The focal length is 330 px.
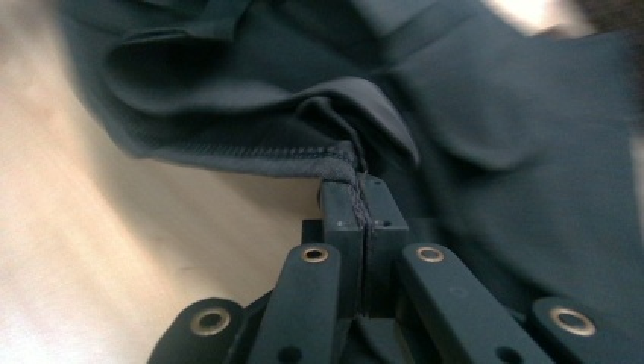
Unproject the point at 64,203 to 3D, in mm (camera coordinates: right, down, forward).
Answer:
(-166, 15, 211)

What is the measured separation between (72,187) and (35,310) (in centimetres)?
7.7

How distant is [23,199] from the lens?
0.692ft

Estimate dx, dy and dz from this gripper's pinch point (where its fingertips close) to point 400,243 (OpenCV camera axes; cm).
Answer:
(1.0, 0.8, -3.3)

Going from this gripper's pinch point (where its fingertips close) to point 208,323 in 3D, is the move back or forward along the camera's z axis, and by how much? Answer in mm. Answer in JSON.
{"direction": "back", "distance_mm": 56}

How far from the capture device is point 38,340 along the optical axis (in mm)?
173

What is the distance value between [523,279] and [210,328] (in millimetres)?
214

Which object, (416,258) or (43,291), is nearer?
(416,258)

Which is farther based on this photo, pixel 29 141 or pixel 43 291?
pixel 29 141

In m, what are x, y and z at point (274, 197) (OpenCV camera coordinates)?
(-0.032, 0.011, 0.225)

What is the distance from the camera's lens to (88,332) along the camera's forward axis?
17.6cm

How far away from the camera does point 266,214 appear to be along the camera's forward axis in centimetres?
21.9

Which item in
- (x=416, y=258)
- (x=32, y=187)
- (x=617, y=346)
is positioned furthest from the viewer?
(x=32, y=187)

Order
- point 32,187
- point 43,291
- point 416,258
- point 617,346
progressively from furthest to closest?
point 32,187 > point 43,291 > point 416,258 > point 617,346

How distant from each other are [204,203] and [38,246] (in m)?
0.098

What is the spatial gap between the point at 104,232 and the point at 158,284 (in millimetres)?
51

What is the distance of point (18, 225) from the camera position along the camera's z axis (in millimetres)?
203

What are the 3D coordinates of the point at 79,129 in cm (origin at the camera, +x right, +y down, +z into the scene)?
(-17.5, -3.8, 23.8)

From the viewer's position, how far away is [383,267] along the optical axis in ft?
0.266

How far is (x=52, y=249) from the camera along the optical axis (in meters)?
0.197

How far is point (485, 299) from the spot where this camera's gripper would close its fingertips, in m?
0.059

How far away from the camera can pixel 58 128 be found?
0.776ft

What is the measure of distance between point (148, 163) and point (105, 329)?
0.108m

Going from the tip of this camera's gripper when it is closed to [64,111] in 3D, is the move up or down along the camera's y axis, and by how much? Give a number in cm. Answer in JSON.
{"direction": "up", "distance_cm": 5.9}

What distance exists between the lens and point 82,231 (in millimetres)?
204

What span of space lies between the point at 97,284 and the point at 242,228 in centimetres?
8.7

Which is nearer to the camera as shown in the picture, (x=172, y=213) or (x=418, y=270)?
(x=418, y=270)
